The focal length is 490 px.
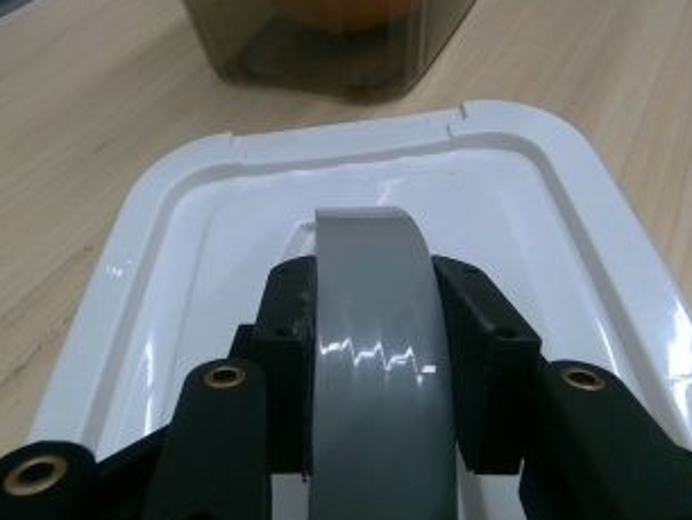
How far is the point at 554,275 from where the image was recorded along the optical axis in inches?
5.10

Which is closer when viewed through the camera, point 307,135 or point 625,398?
point 625,398

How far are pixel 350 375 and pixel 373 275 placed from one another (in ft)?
0.06

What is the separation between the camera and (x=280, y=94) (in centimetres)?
27.2

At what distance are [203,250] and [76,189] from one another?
114 mm

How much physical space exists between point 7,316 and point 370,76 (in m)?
0.19

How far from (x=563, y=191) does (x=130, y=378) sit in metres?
0.14

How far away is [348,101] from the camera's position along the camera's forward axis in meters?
0.26

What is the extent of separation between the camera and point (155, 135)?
0.855 ft

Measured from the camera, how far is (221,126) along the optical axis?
10.16 inches

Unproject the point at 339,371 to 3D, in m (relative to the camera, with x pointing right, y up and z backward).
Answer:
(-0.001, -0.016, -0.073)

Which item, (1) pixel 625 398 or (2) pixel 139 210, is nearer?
(1) pixel 625 398

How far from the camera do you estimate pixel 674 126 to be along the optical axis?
0.22 m

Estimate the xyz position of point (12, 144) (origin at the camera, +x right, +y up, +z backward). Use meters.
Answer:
(-0.191, 0.066, -0.273)

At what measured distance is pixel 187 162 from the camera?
19.0 centimetres

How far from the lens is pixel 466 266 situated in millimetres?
91

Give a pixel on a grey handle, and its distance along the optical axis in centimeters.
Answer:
[373, 355], 7.4 centimeters

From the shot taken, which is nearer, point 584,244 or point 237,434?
point 237,434
